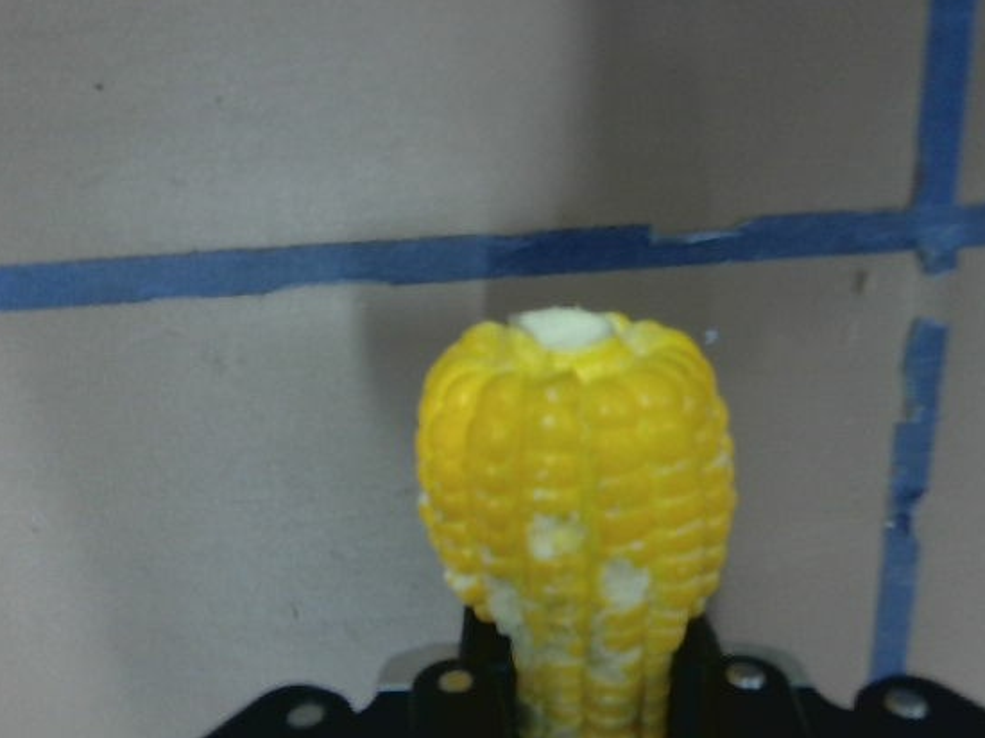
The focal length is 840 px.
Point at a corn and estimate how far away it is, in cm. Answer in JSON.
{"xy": [579, 502], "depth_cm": 12.4}
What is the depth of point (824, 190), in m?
0.187
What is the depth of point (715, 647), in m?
0.126
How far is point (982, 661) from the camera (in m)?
0.230
